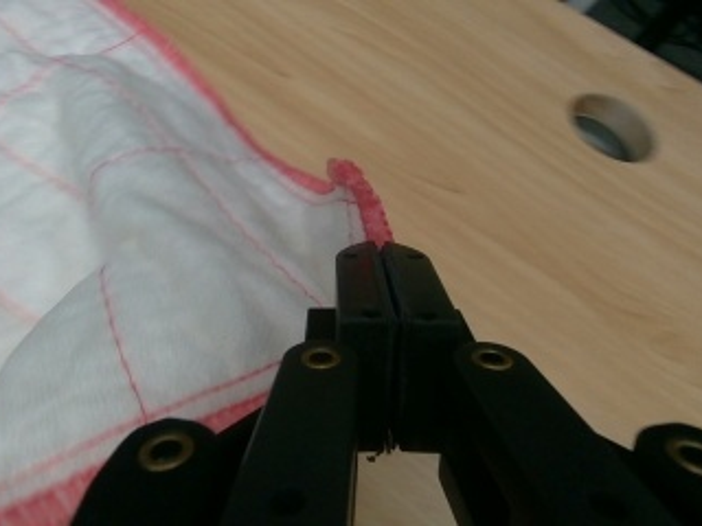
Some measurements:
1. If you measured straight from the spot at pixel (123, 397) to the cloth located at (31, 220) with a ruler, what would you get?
About 84 millimetres, straight-line.
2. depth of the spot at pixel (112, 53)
Maybe 208 millimetres.
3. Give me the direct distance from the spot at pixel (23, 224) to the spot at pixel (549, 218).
Somewhere around 211 millimetres.
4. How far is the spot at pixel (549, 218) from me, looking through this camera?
Roughly 216 millimetres from the viewpoint.
